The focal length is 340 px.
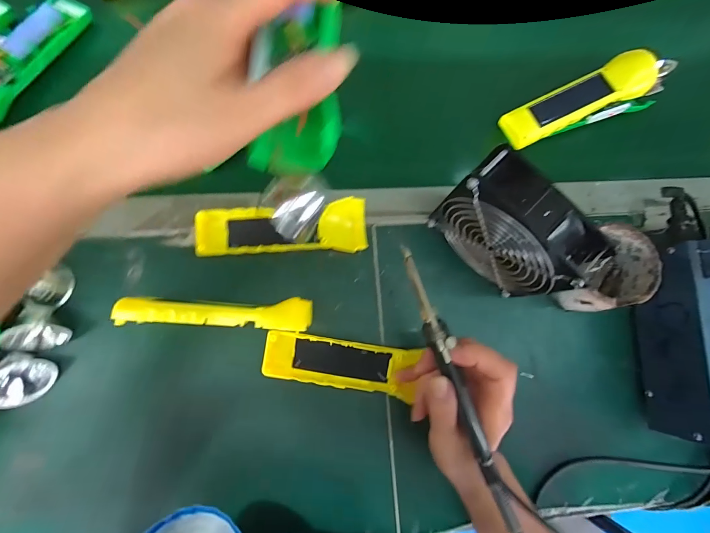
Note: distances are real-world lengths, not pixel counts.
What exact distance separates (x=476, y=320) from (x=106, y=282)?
37.0cm

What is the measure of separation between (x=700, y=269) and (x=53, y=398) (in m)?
0.587

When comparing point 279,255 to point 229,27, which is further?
point 279,255

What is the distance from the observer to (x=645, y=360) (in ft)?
1.096

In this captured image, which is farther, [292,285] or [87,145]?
[292,285]

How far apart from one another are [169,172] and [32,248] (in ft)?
0.207

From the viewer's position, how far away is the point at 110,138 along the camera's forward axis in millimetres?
129

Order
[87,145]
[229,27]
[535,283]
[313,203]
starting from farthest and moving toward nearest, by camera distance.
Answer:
1. [535,283]
2. [313,203]
3. [229,27]
4. [87,145]

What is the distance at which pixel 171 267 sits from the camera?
33.6 cm

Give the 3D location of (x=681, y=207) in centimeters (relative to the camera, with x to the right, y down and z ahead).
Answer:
(31.8, -5.7, 32.9)

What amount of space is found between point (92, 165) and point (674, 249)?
17.40 inches

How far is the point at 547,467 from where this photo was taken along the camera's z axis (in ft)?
1.055

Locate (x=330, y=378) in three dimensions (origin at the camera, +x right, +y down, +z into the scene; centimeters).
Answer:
(-2.3, 10.4, 31.5)

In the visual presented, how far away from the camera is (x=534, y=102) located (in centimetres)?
36.6

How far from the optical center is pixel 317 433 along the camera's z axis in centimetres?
33.5

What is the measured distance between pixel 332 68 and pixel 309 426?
0.310 m

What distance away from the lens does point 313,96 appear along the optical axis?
16.6 cm

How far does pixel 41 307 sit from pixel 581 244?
0.462 metres

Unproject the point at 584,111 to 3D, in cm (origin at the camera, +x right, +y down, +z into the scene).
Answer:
(24.8, -16.7, 36.4)

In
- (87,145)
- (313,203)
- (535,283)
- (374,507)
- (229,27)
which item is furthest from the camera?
(374,507)

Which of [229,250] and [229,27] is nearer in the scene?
[229,27]

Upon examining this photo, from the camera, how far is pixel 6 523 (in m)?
0.281

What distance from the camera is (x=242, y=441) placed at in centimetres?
32.7
